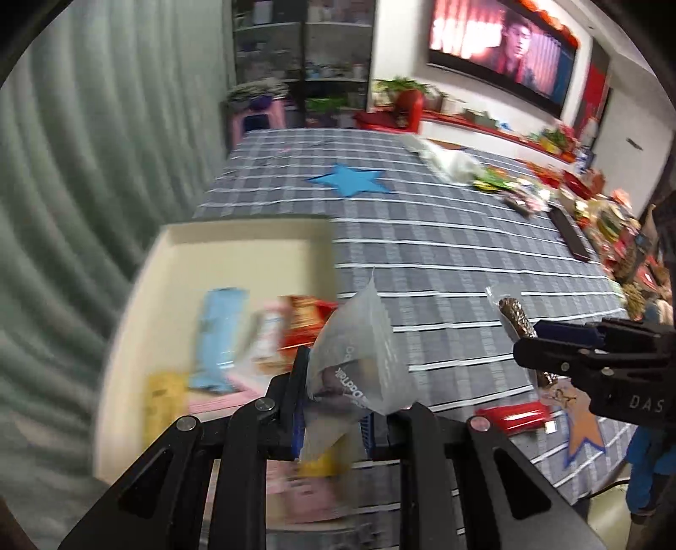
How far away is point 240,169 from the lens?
0.406 m

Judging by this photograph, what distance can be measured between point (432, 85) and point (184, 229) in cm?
228.6

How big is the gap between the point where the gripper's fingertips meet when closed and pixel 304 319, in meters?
0.063

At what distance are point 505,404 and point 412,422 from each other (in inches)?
7.62

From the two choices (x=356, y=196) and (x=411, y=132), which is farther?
(x=411, y=132)

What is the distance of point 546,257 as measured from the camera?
12.44 inches

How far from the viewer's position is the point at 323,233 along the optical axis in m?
0.289

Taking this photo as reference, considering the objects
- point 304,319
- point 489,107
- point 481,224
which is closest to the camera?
point 304,319

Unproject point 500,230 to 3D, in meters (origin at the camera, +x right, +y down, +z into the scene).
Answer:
(0.263, -0.091, 0.338)

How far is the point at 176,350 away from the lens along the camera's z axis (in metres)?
0.205

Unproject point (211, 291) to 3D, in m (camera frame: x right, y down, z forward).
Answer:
(-0.115, 0.003, 0.230)

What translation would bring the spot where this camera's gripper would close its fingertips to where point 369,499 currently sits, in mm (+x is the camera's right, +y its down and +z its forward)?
(28, 121, 14)

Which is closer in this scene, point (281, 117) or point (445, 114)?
point (281, 117)

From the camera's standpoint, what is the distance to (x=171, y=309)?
230mm

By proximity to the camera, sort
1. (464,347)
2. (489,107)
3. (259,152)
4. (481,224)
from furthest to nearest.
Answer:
(489,107) > (259,152) > (481,224) > (464,347)

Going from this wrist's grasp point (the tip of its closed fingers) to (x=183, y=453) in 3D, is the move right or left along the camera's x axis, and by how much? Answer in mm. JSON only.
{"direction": "left", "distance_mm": 41}

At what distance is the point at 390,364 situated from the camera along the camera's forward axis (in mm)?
79

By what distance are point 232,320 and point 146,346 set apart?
10.0 cm

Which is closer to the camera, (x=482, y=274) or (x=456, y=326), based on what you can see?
(x=456, y=326)

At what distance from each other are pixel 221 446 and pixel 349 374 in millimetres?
48

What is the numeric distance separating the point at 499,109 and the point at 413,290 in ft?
8.908

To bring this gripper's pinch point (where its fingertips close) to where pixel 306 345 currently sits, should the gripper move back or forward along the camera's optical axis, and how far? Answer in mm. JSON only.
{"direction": "forward", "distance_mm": 53}

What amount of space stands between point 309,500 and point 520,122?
10.412ft

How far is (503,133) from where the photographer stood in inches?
66.10

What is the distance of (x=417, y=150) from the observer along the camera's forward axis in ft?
1.554

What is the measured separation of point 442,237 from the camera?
317 millimetres

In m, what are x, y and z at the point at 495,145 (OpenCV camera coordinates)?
(1.496, -1.314, 1.766)
